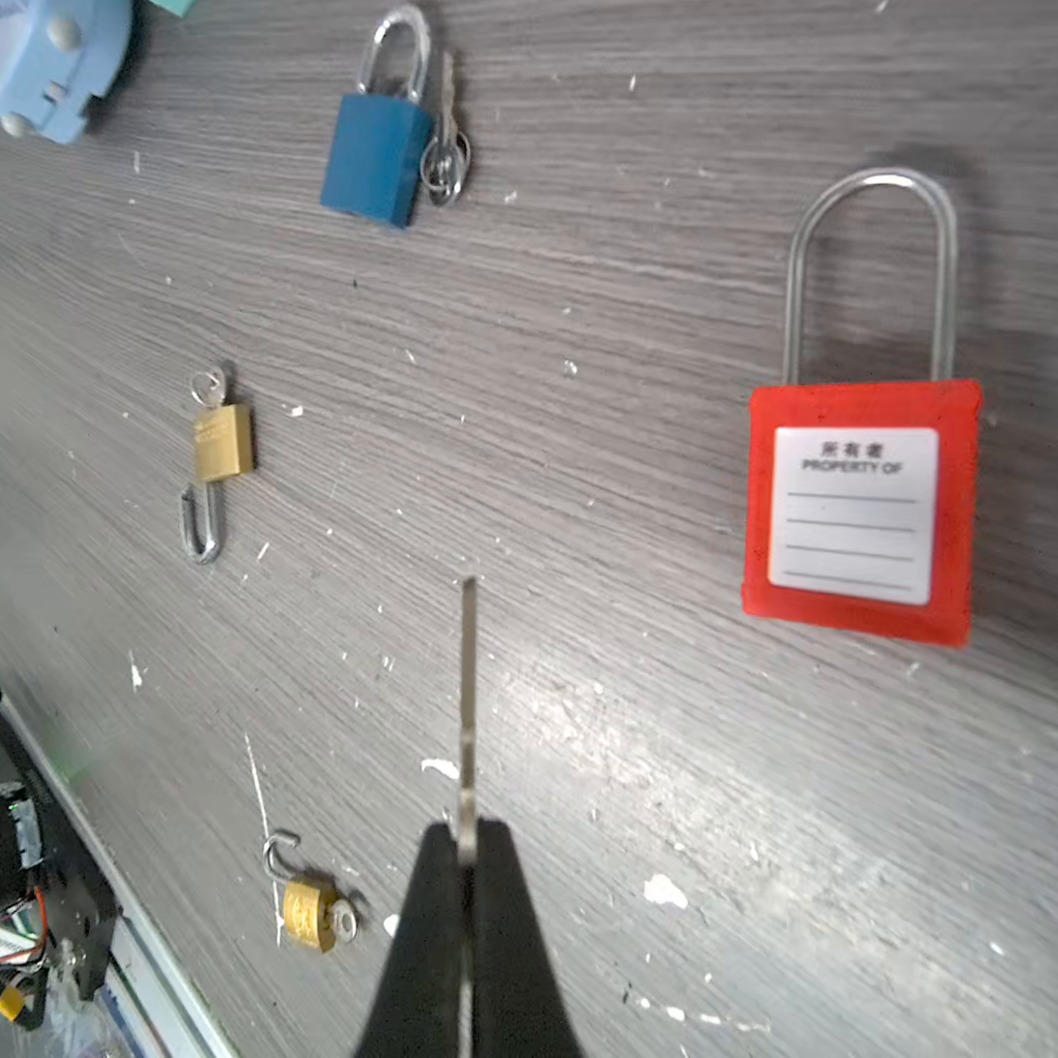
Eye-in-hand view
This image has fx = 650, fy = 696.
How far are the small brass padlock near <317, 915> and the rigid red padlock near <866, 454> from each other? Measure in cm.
About 23.2 cm.

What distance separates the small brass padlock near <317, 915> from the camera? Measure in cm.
About 23.9 cm.

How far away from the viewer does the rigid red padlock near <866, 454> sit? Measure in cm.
About 12.4 cm.

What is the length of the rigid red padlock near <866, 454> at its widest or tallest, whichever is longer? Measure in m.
About 0.091 m.

